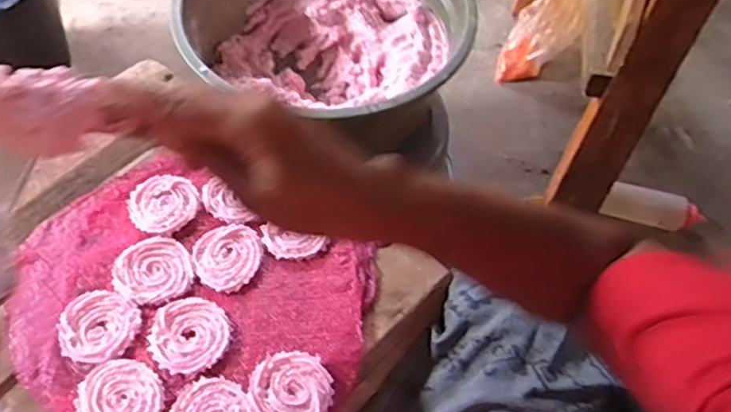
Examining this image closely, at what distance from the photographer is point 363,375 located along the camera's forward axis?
0.591 meters

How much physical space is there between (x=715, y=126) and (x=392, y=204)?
3.605 ft

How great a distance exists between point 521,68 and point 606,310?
3.130ft

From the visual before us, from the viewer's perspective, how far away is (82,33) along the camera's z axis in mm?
1351

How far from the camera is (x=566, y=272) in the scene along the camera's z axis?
413 mm

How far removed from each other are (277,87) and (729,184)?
2.746ft

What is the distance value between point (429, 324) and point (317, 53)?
56.7 cm

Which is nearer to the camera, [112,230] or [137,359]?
[137,359]

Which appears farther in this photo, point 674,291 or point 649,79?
point 649,79

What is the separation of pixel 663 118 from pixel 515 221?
98.2cm

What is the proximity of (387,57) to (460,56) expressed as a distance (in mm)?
194

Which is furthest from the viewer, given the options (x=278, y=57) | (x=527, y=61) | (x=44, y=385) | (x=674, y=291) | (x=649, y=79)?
(x=527, y=61)

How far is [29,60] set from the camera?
3.781ft

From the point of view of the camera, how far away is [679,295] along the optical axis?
0.337 metres

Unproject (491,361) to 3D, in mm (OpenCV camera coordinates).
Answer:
(122, 151, 591)

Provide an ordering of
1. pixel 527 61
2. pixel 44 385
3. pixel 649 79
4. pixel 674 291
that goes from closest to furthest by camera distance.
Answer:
pixel 674 291
pixel 44 385
pixel 649 79
pixel 527 61

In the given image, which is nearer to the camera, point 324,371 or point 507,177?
point 324,371

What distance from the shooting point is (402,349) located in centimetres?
61.8

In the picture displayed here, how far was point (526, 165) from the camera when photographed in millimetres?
1139

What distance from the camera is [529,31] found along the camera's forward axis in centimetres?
124.2

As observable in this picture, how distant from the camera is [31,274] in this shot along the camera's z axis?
63.0 centimetres

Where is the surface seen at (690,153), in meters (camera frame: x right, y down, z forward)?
(0.611, -0.099, 1.165)

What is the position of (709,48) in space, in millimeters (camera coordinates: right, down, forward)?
(734, -335, 1328)
